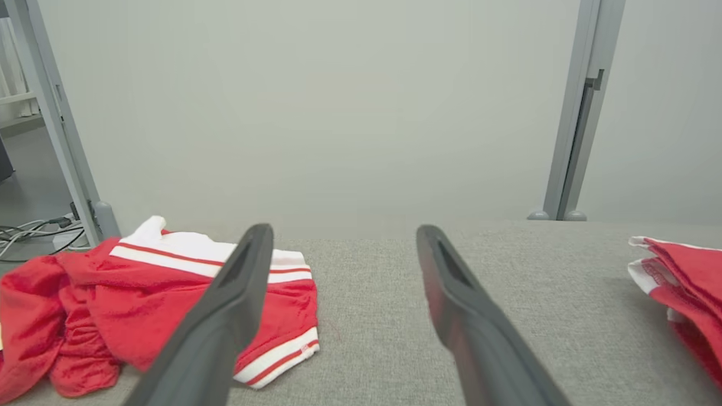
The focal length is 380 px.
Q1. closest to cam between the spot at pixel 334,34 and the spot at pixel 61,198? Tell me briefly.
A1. Should be the spot at pixel 334,34.

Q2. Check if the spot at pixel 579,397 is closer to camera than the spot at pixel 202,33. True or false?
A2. true

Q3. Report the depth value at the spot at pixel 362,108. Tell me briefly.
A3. Maybe 0.679 m.

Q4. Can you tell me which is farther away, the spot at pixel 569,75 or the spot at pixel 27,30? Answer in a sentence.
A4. It's the spot at pixel 27,30.

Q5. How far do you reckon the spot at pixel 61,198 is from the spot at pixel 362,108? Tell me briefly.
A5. Approximately 1.429 m.

